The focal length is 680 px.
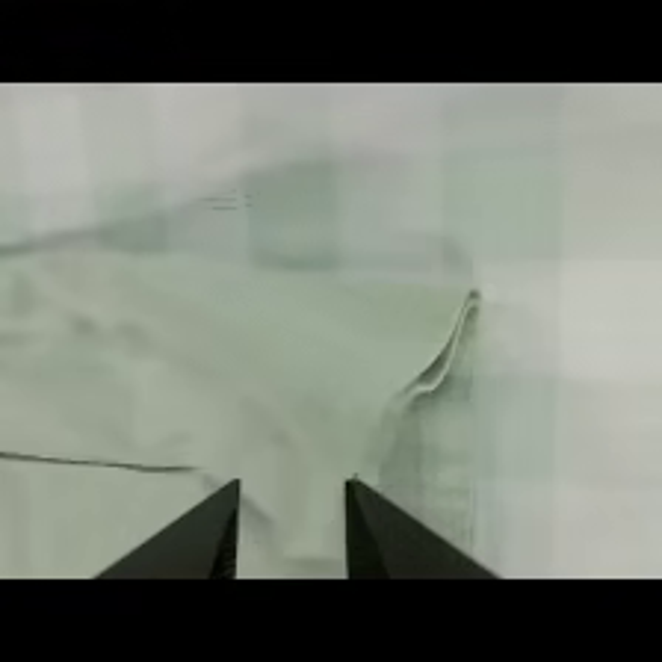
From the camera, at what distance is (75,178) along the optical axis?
31.4 centimetres

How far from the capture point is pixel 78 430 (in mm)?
334

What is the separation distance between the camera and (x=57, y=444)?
341 millimetres

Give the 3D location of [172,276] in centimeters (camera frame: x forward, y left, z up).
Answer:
(29.8, 5.0, 4.0)

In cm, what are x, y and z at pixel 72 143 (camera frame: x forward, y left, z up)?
(30.9, 9.8, 10.2)

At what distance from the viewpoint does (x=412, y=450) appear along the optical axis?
0.269 m

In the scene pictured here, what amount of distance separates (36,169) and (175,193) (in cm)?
7.9

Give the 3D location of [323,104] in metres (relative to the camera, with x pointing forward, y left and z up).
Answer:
(0.254, -0.014, 0.099)

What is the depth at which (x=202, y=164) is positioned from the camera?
28.3cm

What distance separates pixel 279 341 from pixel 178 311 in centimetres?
5.0

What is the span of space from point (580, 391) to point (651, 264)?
1.89 inches

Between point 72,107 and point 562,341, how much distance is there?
0.230m

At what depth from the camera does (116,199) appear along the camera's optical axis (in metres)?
0.306

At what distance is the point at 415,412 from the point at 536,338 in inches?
2.08

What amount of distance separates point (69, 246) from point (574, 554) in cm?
25.6

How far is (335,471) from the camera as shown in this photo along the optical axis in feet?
0.915

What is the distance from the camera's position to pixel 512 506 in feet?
0.846

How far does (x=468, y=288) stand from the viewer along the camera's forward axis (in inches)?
9.70
